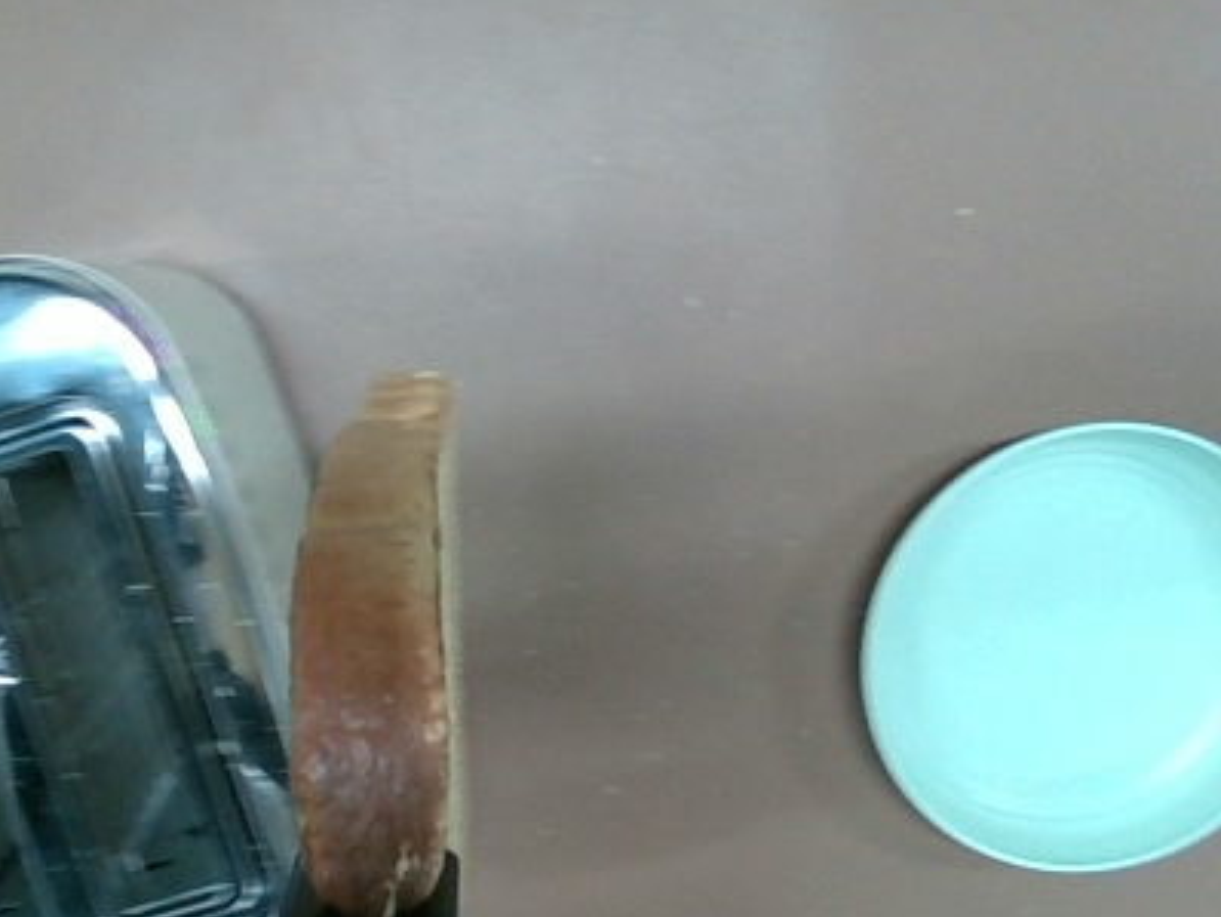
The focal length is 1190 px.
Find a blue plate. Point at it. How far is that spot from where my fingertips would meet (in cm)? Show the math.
Where the fingertips would meet: at (374, 916), depth ≈ 16.4 cm
Blue plate: at (1096, 639), depth ≈ 52.2 cm
Ahead = object depth - fingertip depth = 52.2 - 16.4 = 35.8 cm
Right of the fingertips ≈ 29.7 cm
Down from the fingertips ≈ 1.4 cm
Straight-line distance = √(ahead² + right² + down²) = √(35.8² + 29.7² + 1.4²) = 46.5 cm
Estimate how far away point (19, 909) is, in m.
0.345
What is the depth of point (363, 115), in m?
0.491
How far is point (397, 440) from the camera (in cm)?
18.1
